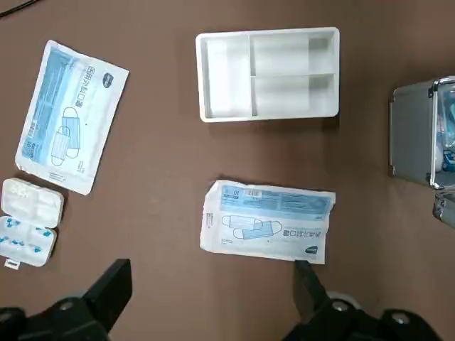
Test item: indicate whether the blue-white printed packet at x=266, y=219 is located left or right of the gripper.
Right.
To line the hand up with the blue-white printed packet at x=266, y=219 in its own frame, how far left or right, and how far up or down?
Right: 7.4 centimetres, down: 7.9 centimetres.
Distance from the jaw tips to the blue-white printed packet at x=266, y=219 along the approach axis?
35.4 centimetres.
